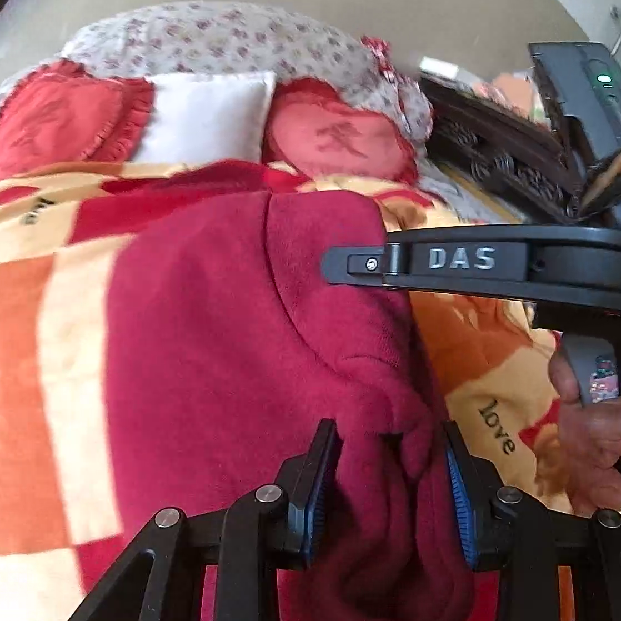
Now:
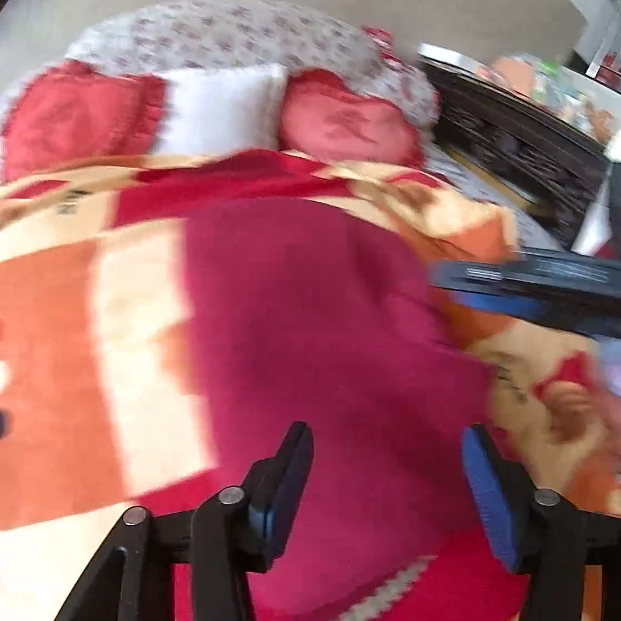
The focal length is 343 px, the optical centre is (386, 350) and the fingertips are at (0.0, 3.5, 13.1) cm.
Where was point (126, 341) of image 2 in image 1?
[72, 371]
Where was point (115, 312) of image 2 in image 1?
[64, 339]
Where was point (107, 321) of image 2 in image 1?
[56, 348]
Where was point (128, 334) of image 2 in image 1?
[73, 364]
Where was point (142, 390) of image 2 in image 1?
[84, 427]
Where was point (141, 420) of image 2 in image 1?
[81, 461]
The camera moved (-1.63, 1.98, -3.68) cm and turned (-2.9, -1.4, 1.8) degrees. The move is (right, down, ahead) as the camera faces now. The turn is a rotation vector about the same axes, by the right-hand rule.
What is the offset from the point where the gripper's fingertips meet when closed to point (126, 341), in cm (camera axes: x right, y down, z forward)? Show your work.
In image 1: (72, 371)
Lens distortion: too large to triangulate
Depth by eye ≈ 20.1 cm
Right of the camera ≈ -19.2 cm
Down from the camera ≈ -0.7 cm
From the fingertips = (right, down, depth) − fingertips = (-19.2, -0.7, 20.1) − (0.0, 3.5, 13.1) = (-19.2, -4.2, 7.0) cm
Is that point where the fingertips would close? no
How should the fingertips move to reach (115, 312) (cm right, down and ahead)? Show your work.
In image 1: (64, 339)
Lens distortion: too large to triangulate
Depth by eye ≈ 20.2 cm
Right of the camera ≈ -20.8 cm
Down from the camera ≈ -2.9 cm
From the fingertips = (right, down, depth) − fingertips = (-20.8, -2.9, 20.2) − (0.0, 3.5, 13.1) = (-20.8, -6.4, 7.1) cm
Is that point where the fingertips would close? no
